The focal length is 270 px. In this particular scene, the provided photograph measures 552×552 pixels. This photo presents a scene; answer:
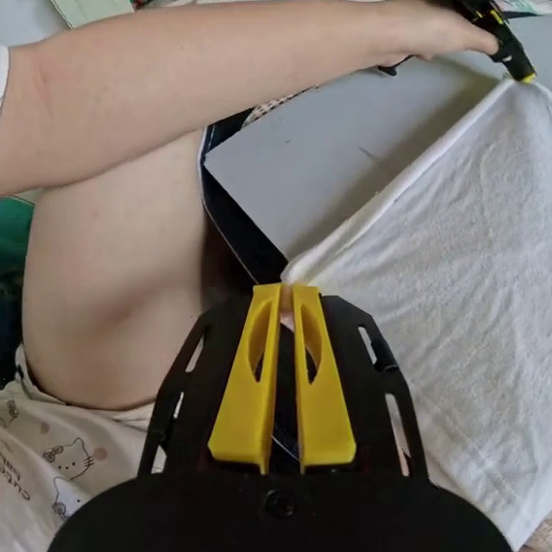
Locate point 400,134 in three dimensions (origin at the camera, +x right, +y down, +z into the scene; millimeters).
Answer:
(109, -127, 211)

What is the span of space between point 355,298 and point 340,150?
0.126 m

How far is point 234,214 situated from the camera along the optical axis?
22.0 centimetres

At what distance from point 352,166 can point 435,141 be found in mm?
83

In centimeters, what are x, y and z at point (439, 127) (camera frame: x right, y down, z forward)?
(15.0, -14.0, 20.7)

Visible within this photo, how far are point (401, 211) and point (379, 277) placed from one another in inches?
2.19

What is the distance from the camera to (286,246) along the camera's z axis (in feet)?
0.660

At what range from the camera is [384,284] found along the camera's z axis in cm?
18.6

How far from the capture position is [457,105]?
211mm

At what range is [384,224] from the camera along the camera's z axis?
0.636ft

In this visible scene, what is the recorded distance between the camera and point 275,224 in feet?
0.677

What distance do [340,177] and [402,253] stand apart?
0.078 m

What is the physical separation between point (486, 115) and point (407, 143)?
0.114 meters

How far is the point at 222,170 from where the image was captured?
8.94 inches

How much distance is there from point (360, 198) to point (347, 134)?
2.64 inches

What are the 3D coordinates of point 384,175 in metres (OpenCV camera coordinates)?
(0.087, -0.082, 0.204)

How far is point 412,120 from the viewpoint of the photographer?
0.700 ft

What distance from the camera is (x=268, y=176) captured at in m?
0.219
